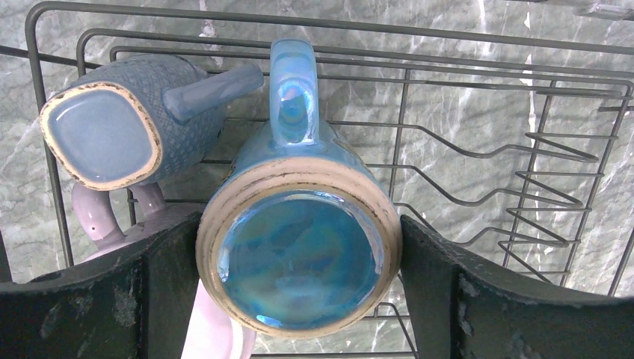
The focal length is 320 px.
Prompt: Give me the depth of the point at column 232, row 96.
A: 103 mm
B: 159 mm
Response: B: 159 mm

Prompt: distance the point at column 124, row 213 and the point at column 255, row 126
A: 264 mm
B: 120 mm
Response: B: 120 mm

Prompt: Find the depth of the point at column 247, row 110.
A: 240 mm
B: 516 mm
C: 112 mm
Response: A: 240 mm

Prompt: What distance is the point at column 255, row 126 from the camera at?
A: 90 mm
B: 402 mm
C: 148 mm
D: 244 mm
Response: D: 244 mm

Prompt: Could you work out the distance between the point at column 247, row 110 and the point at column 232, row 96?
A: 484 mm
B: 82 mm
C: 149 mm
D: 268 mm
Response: B: 82 mm

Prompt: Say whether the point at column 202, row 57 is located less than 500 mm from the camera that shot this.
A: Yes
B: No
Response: A: Yes

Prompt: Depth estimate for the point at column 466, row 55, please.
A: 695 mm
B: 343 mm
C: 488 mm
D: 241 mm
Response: D: 241 mm

